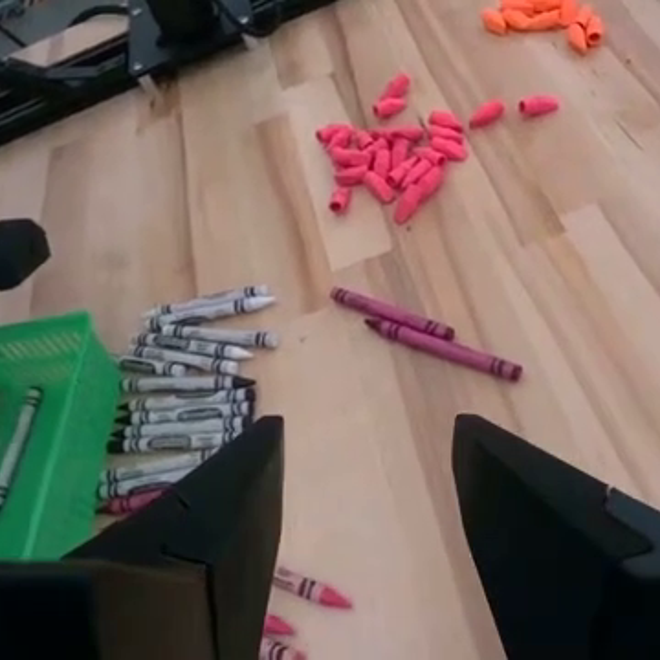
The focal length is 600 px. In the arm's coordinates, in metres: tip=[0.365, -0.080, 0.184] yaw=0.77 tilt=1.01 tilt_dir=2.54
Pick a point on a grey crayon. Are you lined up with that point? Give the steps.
Grey crayon: pixel (259, 290)
Where the gripper would land if it went straight down: (474, 621)
Offset right in the picture ≈ -0.106 m
Offset up in the picture ≈ 0.199 m
Picture right, in the arm's axes = (cos(yaw), sin(yaw)) = (cos(0.77), sin(0.77)) = (0.718, 0.696)
Picture up, in the arm's axes = (-sin(yaw), cos(yaw)) = (-0.696, 0.718)
Move = offset right * picture right + offset up * picture up = -0.106 * (0.718, 0.696) + 0.199 * (-0.696, 0.718) = (-0.215, 0.069) m
Target = tip + move = (0.365, -0.080) + (-0.215, 0.069) = (0.150, -0.011) m
Length of the move = sqrt((-0.215)^2 + 0.069^2) = 0.226 m
Lined up (within 0.02 m)? 0.226 >= 0.02, so no
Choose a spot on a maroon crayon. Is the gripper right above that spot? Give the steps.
Maroon crayon: pixel (349, 299)
Where the gripper would land if it went straight down: (474, 621)
Offset right in the picture ≈ -0.047 m
Offset up in the picture ≈ 0.178 m
Picture right, in the arm's axes = (cos(yaw), sin(yaw)) = (cos(0.77), sin(0.77)) = (0.718, 0.696)
Picture up, in the arm's axes = (-sin(yaw), cos(yaw)) = (-0.696, 0.718)
Move = offset right * picture right + offset up * picture up = -0.047 * (0.718, 0.696) + 0.178 * (-0.696, 0.718) = (-0.158, 0.095) m
Target = tip + move = (0.365, -0.080) + (-0.158, 0.095) = (0.207, 0.015) m
Length of the move = sqrt((-0.158)^2 + 0.095^2) = 0.184 m
Lined up (within 0.02 m)? 0.184 >= 0.02, so no
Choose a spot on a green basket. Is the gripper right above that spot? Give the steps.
Green basket: pixel (48, 354)
Where the gripper would land if it went straight down: (474, 621)
Offset right in the picture ≈ -0.236 m
Offset up in the picture ≈ 0.158 m
Picture right, in the arm's axes = (cos(yaw), sin(yaw)) = (cos(0.77), sin(0.77)) = (0.718, 0.696)
Picture up, in the arm's axes = (-sin(yaw), cos(yaw)) = (-0.696, 0.718)
Move = offset right * picture right + offset up * picture up = -0.236 * (0.718, 0.696) + 0.158 * (-0.696, 0.718) = (-0.279, -0.051) m
Target = tip + move = (0.365, -0.080) + (-0.279, -0.051) = (0.086, -0.131) m
Length of the move = sqrt((-0.279)^2 + (-0.051)^2) = 0.284 m
Lined up (within 0.02 m)? 0.284 >= 0.02, so no
